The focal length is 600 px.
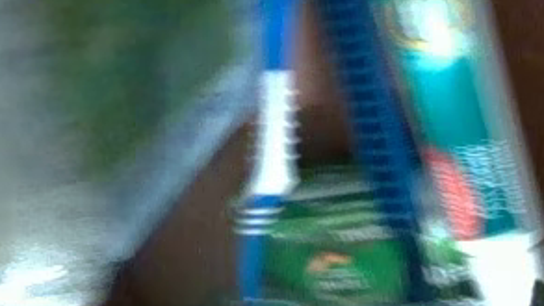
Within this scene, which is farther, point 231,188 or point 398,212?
point 231,188

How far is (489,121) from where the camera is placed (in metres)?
0.14

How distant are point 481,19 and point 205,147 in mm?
72

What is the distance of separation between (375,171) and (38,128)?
9.7 cm

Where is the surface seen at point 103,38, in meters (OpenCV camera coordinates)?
(-0.028, -0.020, 0.106)

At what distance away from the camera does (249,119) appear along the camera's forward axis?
0.20 m

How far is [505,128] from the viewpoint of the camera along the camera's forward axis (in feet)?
0.46

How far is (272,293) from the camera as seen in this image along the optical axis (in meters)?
0.20

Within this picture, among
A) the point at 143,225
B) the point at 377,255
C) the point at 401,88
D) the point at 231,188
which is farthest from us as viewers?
the point at 231,188

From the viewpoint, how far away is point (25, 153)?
0.10m

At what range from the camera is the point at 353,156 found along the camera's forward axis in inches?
7.11

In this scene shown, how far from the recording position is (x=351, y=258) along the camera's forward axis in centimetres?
18.3

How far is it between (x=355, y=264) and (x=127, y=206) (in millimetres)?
87

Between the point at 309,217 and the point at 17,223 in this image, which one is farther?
the point at 309,217

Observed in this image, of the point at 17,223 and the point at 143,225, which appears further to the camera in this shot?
the point at 143,225

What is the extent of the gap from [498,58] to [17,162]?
4.95 inches

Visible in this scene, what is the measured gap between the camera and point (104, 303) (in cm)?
24.7

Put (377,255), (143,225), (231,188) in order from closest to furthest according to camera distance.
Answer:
1. (143,225)
2. (377,255)
3. (231,188)

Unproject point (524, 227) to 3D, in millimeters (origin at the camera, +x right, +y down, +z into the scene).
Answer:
(61, 18, 141)

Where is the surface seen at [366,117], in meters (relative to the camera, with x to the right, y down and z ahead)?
(0.027, -0.010, 0.166)

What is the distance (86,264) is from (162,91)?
3.4 cm

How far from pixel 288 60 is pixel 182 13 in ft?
0.16

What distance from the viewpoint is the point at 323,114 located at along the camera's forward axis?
0.18 metres
